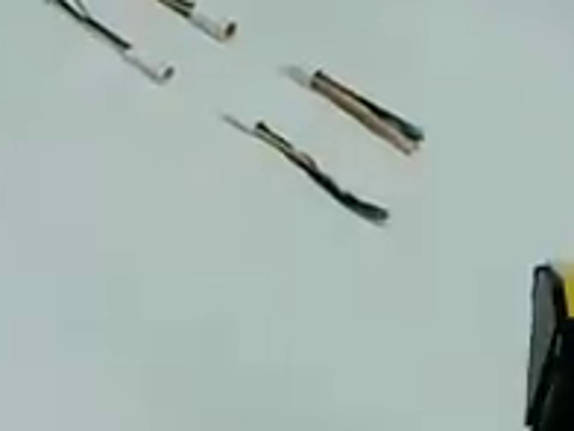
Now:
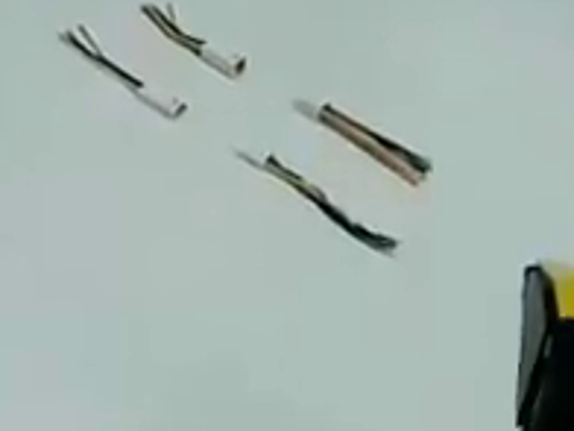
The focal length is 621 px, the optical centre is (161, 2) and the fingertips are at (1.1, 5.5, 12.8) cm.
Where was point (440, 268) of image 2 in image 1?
[433, 239]
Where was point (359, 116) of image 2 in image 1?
[350, 84]
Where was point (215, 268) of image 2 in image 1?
[203, 235]
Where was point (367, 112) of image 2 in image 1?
[359, 81]
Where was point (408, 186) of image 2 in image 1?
[401, 154]
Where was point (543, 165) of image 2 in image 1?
[536, 141]
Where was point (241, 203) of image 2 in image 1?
[230, 170]
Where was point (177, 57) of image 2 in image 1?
[166, 20]
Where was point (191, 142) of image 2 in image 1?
[180, 107]
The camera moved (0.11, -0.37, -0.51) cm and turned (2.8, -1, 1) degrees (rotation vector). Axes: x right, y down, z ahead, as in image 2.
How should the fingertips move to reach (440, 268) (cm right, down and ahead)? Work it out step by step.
In image 1: (433, 239)
Lens distortion: too large to triangulate
Depth ≈ 24.1 cm
Right of the camera ≈ 12.6 cm
Down from the camera ≈ 11.9 cm
Offset = (right, down, depth) − fingertips = (12.6, 11.9, 24.1) − (1.1, 5.5, 12.8) = (11.5, 6.4, 11.3) cm
Would the fingertips close on that exact spot? no
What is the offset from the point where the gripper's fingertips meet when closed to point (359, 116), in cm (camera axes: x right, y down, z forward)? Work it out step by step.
In image 1: (350, 84)
Lens distortion: small
Without the rotation = (350, 84) rotated by (-2.8, 1, -1) degrees = (365, 112)
Disparity in x = 365 − 359 = 6 px, too small to triangulate
Depth ≈ 33.2 cm
Right of the camera ≈ 11.1 cm
Down from the camera ≈ 6.4 cm
Offset = (right, down, depth) − fingertips = (11.1, 6.4, 33.2) − (1.1, 5.5, 12.8) = (10.0, 0.9, 20.4) cm
Would the fingertips close on that exact spot? no
